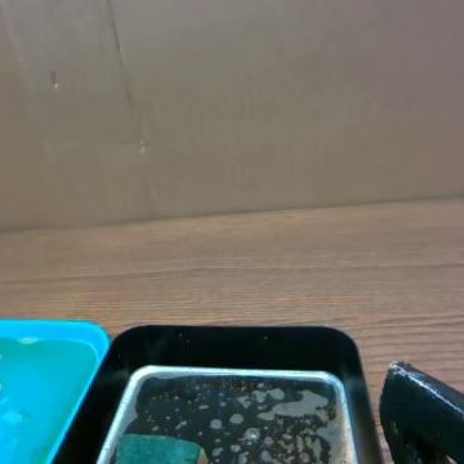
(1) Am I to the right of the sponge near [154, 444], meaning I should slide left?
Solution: yep
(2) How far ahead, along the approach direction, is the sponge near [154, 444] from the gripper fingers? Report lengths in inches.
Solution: 4.2 inches or so.
